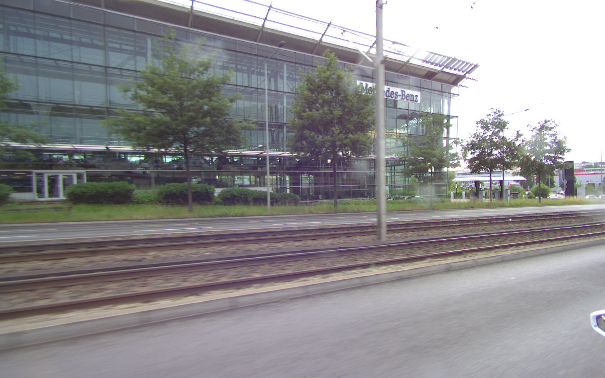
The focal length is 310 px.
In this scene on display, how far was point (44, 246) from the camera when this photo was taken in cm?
778

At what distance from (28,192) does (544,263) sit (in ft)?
116

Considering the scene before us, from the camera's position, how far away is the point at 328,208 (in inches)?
1003

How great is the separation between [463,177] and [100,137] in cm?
5599

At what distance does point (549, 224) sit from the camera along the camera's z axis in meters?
15.2

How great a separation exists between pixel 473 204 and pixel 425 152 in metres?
9.95

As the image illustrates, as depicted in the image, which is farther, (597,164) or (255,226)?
(597,164)

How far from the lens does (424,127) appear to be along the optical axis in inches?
1289

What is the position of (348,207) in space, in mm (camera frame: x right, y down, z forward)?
(3748, 1344, 26796)

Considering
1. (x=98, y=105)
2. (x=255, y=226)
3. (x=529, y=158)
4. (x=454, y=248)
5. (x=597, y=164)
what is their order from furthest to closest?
(x=597, y=164) > (x=529, y=158) > (x=98, y=105) > (x=255, y=226) > (x=454, y=248)

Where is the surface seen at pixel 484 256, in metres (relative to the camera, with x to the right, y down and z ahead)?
(3.89, 1.36, 6.70)

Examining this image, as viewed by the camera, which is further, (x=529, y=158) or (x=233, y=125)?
(x=529, y=158)

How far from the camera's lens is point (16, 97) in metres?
26.2

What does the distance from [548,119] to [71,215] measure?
2139 inches

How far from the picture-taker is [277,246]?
8359 millimetres

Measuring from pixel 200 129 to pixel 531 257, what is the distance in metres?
18.0

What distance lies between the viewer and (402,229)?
11879 mm

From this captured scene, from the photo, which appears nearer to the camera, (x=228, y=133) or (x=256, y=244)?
(x=256, y=244)

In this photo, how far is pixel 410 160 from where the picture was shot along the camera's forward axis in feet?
108

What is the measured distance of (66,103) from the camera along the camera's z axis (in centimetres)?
2819

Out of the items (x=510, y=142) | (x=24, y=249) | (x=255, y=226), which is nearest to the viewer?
(x=24, y=249)

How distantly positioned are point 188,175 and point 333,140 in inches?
417

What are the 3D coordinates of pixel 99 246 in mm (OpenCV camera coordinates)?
(-5422, 1402, 8174)
